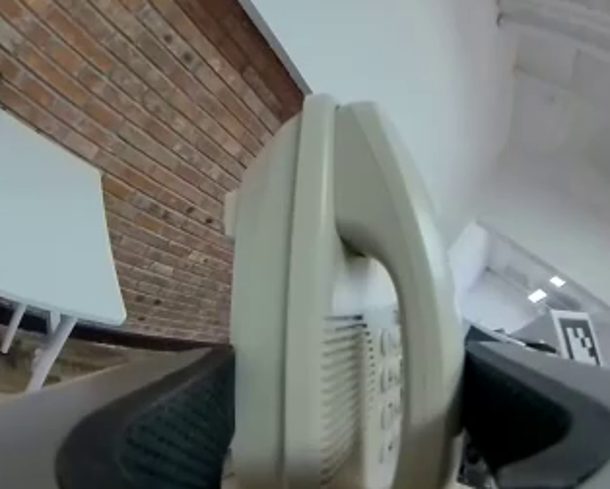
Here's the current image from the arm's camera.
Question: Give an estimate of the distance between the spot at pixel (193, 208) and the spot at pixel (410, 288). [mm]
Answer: 1205 mm

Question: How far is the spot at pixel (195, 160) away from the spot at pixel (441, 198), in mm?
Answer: 2113 mm

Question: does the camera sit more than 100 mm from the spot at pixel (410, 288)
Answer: no

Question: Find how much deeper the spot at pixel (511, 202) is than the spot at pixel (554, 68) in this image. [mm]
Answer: 1066 mm

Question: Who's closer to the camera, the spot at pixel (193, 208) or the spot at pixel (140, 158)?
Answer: the spot at pixel (140, 158)

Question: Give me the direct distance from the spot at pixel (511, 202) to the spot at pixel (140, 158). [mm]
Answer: 3217 mm

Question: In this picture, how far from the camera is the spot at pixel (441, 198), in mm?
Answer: 2391 mm

